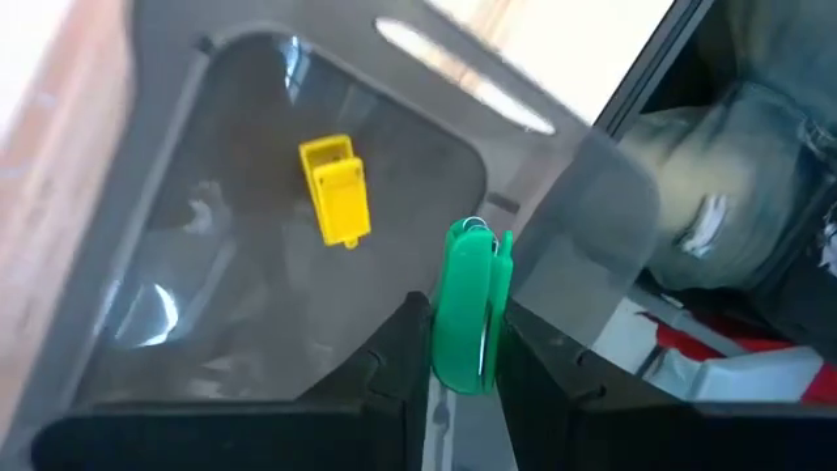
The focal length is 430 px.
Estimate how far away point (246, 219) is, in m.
0.168
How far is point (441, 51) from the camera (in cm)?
17.6
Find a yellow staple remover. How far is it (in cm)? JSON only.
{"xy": [335, 192], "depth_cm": 15.5}
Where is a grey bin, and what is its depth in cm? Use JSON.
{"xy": [196, 301], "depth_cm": 17.2}
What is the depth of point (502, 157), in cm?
20.9
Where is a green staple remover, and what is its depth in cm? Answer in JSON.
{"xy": [472, 301], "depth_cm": 9.4}
